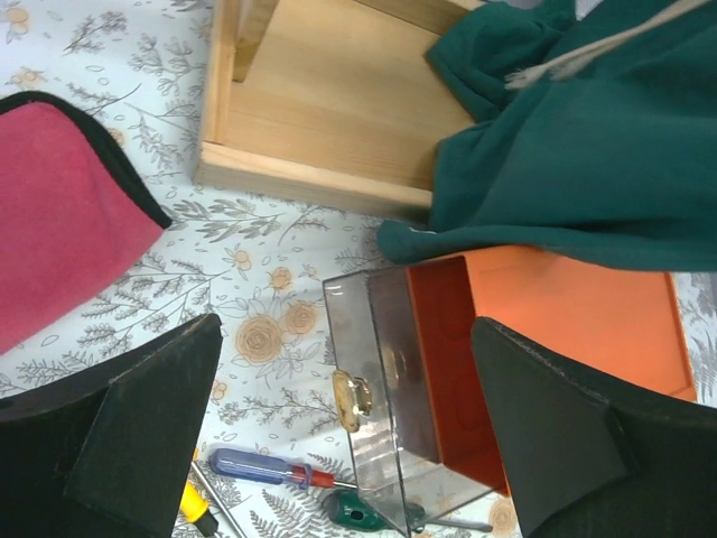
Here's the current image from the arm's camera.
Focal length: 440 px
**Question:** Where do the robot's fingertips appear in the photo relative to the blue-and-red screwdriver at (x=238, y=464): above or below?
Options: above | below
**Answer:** above

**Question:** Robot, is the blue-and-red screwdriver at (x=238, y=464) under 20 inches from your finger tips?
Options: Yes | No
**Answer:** Yes

